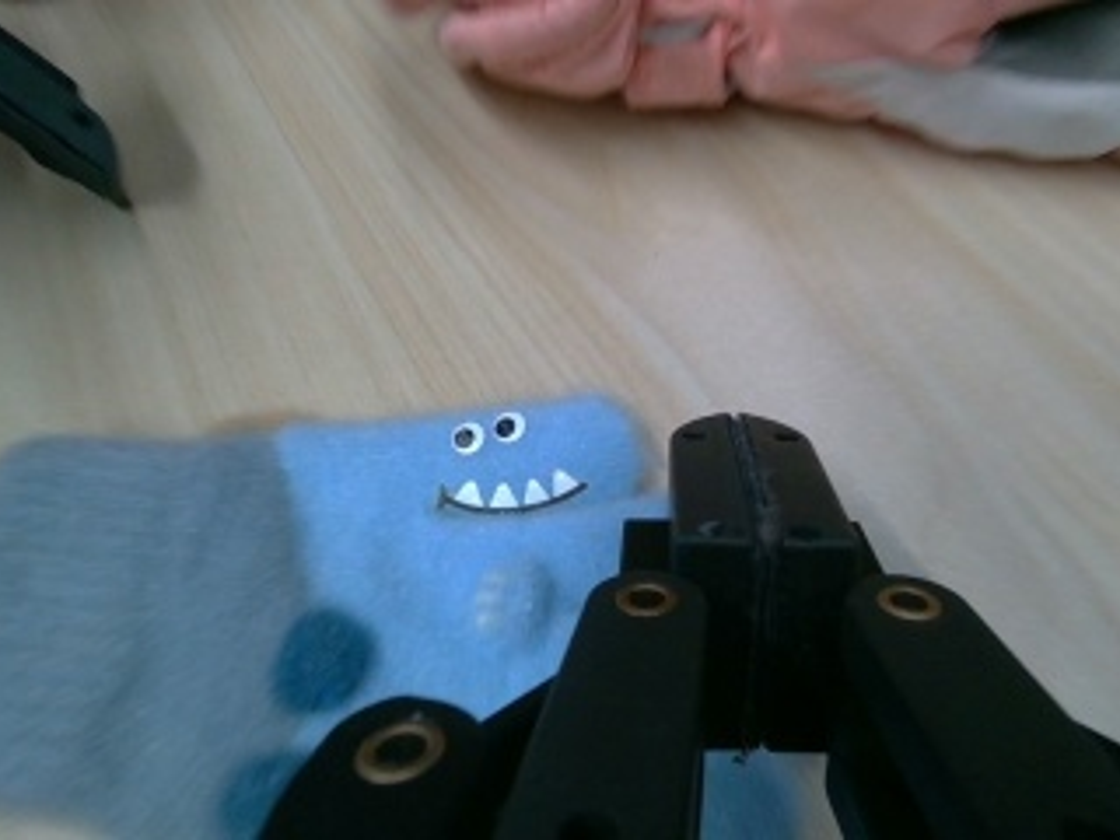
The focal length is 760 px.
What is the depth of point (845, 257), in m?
0.148
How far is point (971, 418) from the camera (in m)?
0.130
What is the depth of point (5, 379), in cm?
15.2
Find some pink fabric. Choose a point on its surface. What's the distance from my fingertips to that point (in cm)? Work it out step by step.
Where the fingertips would meet: at (717, 464), depth ~ 11.2 cm
Pink fabric: at (677, 54), depth ~ 14.6 cm
Ahead = object depth - fingertip depth = 14.6 - 11.2 = 3.4 cm
Right of the fingertips ~ -0.5 cm
Down from the fingertips ~ -7.7 cm
Distance = sqrt(ahead**2 + right**2 + down**2) = sqrt(3.4**2 + (-0.5)**2 + (-7.7)**2) = 8.4 cm
